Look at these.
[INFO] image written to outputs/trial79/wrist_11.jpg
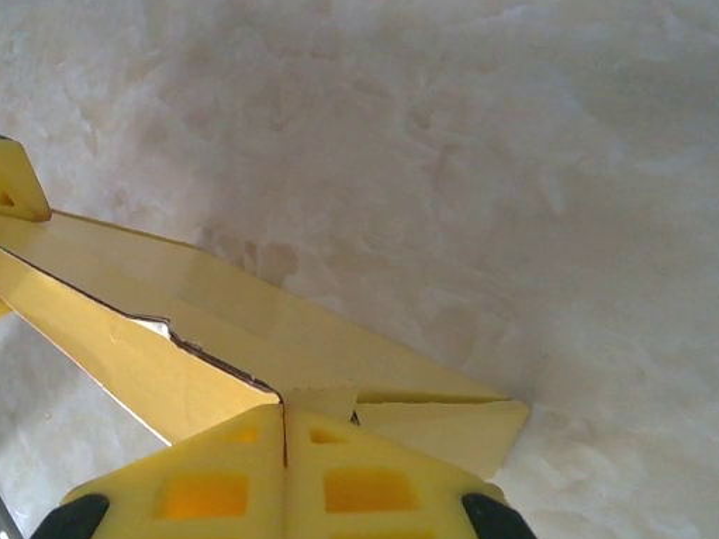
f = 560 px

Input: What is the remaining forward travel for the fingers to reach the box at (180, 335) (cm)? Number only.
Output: 3.4
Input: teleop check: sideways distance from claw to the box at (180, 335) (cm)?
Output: 2.3 left
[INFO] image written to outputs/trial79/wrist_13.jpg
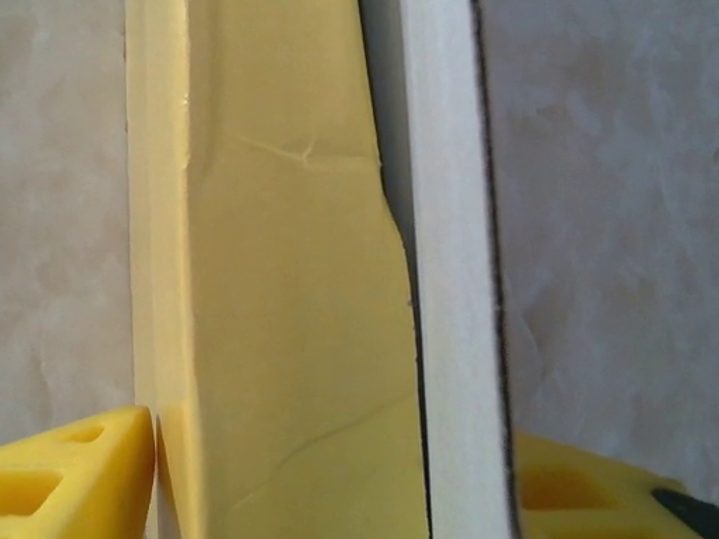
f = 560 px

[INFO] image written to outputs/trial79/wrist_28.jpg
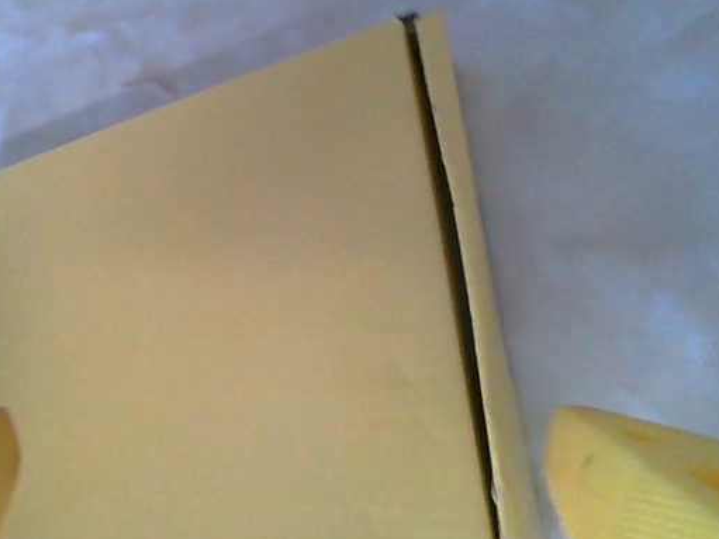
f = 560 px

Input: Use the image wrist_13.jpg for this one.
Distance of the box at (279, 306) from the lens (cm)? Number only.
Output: 6.4
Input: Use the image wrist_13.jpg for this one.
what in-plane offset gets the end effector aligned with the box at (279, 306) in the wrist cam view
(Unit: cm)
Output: 0.1 left, 3.6 up
